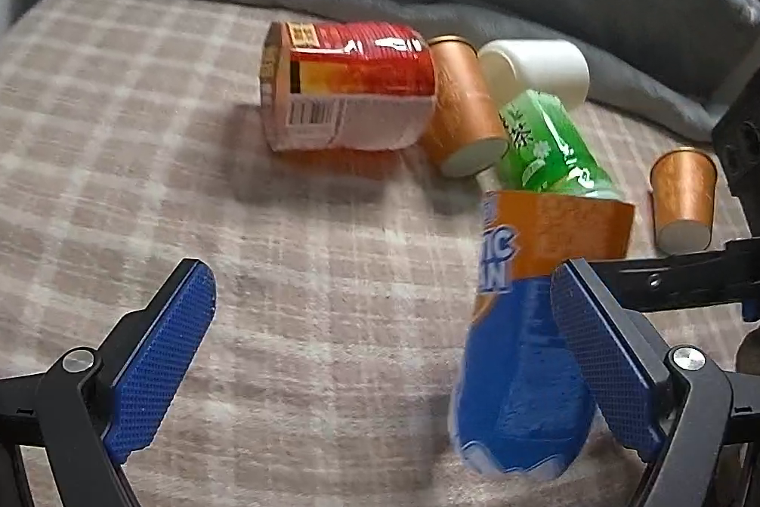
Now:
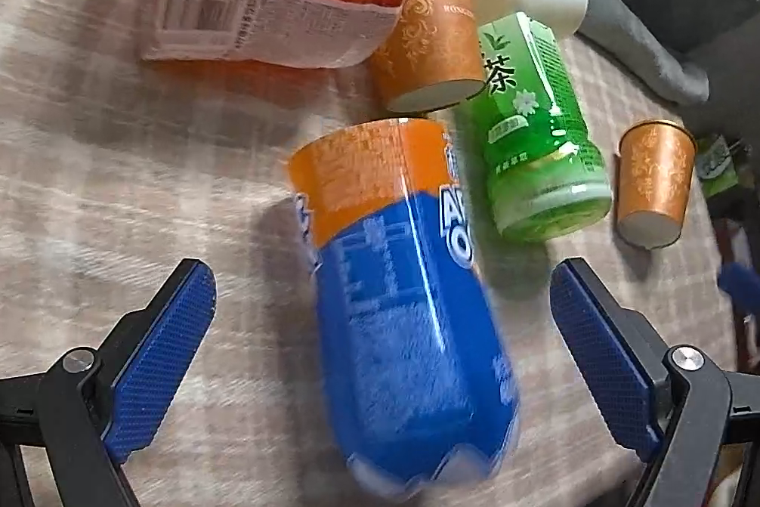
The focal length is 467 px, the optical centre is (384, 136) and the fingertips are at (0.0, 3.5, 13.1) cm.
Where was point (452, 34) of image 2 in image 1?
[476, 110]
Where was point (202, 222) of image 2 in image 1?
[324, 247]
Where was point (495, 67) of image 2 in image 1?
[517, 132]
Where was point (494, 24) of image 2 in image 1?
[512, 103]
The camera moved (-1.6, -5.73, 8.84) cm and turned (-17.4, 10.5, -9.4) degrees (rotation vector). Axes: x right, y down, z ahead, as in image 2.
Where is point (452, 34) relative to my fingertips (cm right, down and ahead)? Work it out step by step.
Match in image 1: (476, 110)
Lens distortion: small
Without the rotation = (476, 110) rotated by (17.4, -10.5, 9.4) degrees = (407, -28)
Shift in y = -28 - 34 = -62 px
Pixels from centre = -28 - 136 = -164 px
Depth = (focal length * move down - pixels from centre * move ahead) / shift = (467 * (-5.73) - (-164) * 8.84) / (-62) = (-2675.91 - (-1449.76)) / (-62) = -1226.15 / (-62) = 19.8 cm
Right of the camera ~ 3.0 cm
Down from the camera ~ -4.5 cm
Offset = (right, down, depth) - fingertips = (3.0, -4.5, 19.8) - (0.0, 3.5, 13.1) = (3.0, -8.0, 6.7) cm
Between the fingers? no
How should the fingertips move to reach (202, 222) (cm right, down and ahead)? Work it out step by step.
Match in image 1: (324, 247)
Lens distortion: small
Without the rotation = (324, 247) rotated by (17.4, -10.5, 9.4) degrees = (230, 86)
Shift in y = 86 - 222 = -136 px
Pixels from centre = 86 - 136 = -50 px
Depth = (focal length * move down - pixels from centre * move ahead) / shift = (467 * (-5.73) - (-50) * 8.84) / (-136) = (-2675.91 - (-442)) / (-136) = -2233.91 / (-136) = 16.4 cm
Right of the camera ~ -6.9 cm
Down from the camera ~ 3.2 cm
Offset = (right, down, depth) - fingertips = (-6.9, 3.2, 16.4) - (0.0, 3.5, 13.1) = (-6.9, -0.3, 3.3) cm
Between the fingers? no
